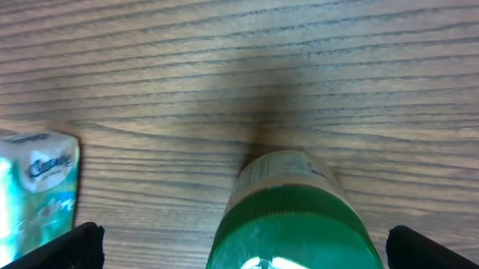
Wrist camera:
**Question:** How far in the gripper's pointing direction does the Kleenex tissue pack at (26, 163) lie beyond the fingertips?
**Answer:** ~5.1 centimeters

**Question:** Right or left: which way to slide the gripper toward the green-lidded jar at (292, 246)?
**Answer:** right

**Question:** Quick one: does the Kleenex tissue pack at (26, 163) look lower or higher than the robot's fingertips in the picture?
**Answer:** higher

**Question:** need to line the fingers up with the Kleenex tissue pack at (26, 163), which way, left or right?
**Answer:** left

